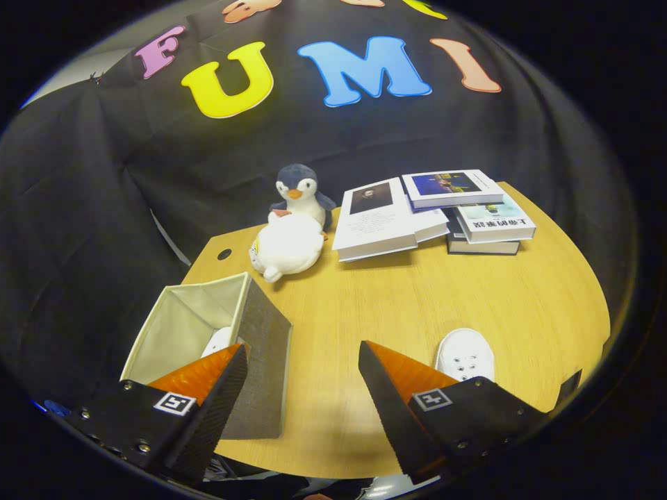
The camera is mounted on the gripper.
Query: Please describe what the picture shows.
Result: The picture shows a wooden table bearing plush toys, a stack of books, a fabric storage box and white shoes, set before a black cloth backdrop decorated with colorful letters.
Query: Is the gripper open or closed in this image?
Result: The gripper is open.
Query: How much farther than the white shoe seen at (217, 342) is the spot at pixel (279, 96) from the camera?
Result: 192 millimeters.
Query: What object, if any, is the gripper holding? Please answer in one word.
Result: Nothing
